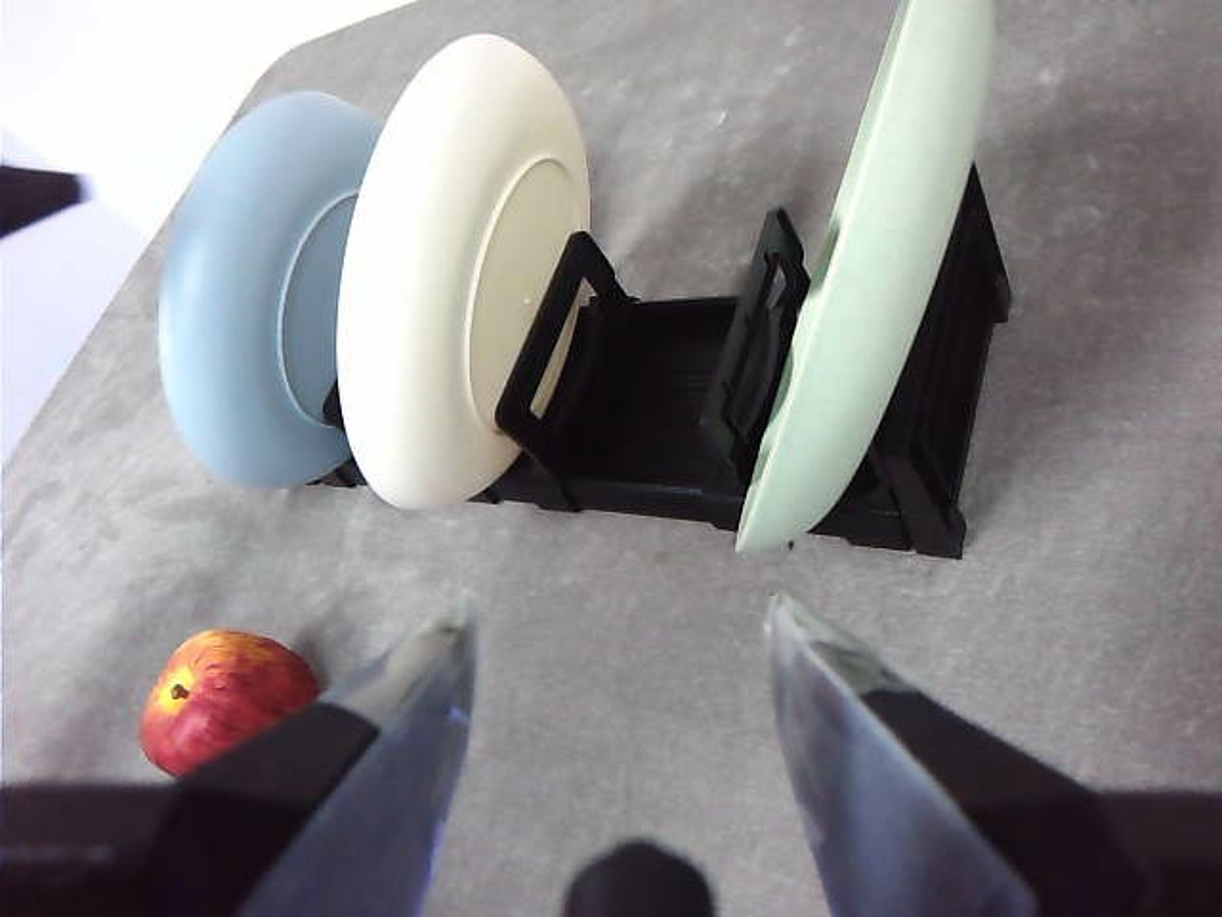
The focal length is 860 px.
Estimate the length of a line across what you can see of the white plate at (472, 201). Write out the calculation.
True span ≈ 17.9 cm
Edge pixels: (385, 498), (522, 50)
Apparent span = √((522 − 385)² + (498 − 50)²) = 468 px
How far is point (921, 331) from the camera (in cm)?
27.0
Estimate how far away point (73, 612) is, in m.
0.600
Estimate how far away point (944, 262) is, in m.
0.279
